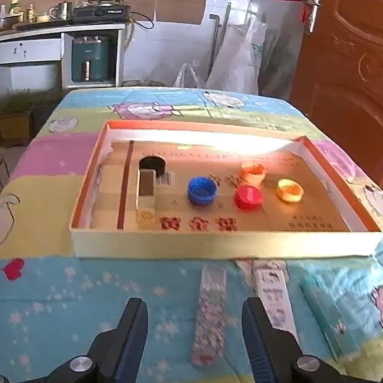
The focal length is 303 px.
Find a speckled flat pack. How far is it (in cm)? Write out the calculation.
Location: (209, 322)
Edge pixels: (196, 314), (226, 318)
Size in the image = √((226 - 196)² + (318 - 314)²) = 30 px
True size ≈ 2.1 cm
Distance = focal length · true size / size in the image = 303 · 2.1 / 30 = 21.2 cm
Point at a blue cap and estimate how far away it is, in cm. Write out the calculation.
Location: (201, 190)
Edge pixels: (186, 192), (217, 192)
Size in the image = 217 - 186 = 31 px
True size ≈ 3.2 cm
Distance = focal length · true size / size in the image = 303 · 3.2 / 31 = 31.3 cm
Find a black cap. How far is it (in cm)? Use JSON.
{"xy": [152, 164], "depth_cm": 33.1}
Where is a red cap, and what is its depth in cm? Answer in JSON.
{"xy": [248, 197], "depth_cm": 31.4}
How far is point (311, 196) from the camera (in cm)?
35.5
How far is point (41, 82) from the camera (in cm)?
163.4
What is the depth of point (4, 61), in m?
1.269
